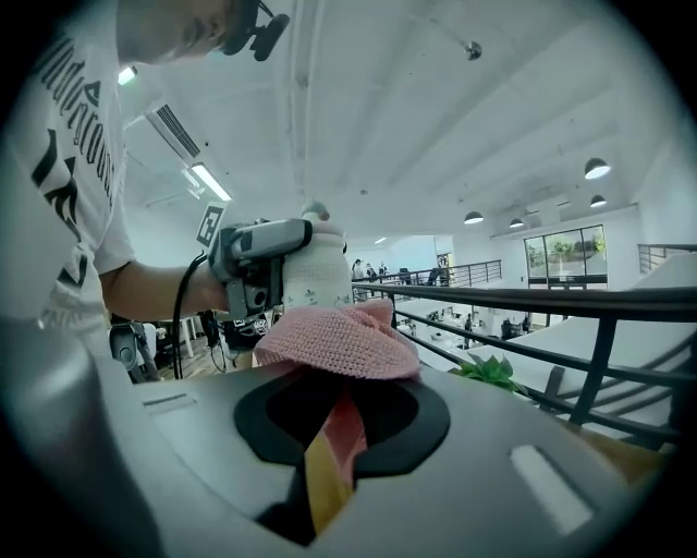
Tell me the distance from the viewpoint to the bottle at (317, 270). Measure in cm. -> Around 15.2 cm.
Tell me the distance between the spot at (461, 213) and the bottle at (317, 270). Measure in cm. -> That's roughly 705.3 cm.
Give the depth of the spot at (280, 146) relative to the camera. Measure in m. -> Approximately 2.349 m.
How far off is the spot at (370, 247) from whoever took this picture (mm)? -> About 5967 mm from the camera.
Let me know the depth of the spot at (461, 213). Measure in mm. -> Approximately 5305 mm.
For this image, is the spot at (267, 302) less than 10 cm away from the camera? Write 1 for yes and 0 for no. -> 0
